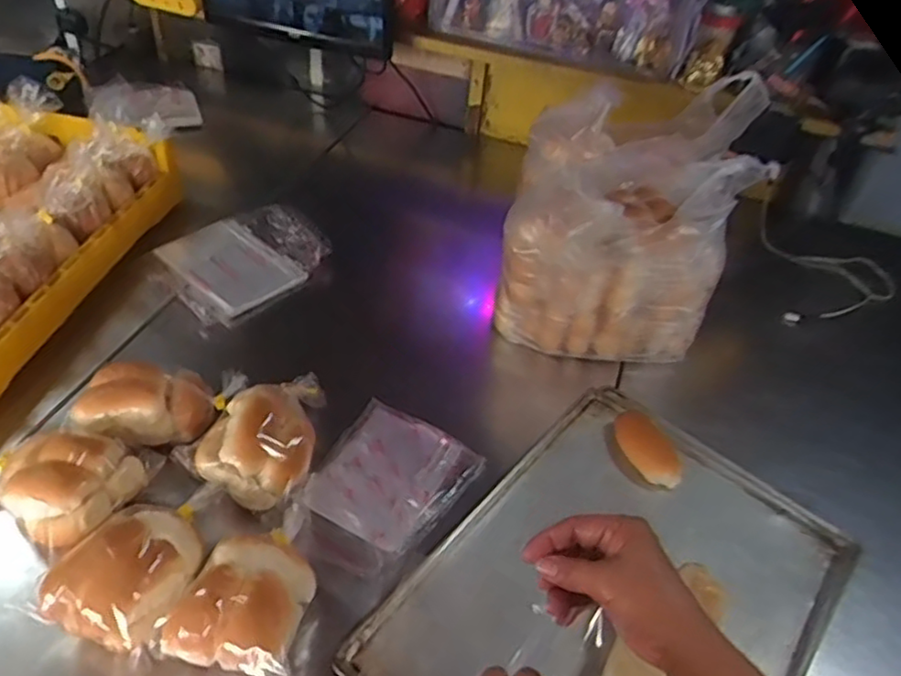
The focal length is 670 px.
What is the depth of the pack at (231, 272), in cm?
98.7
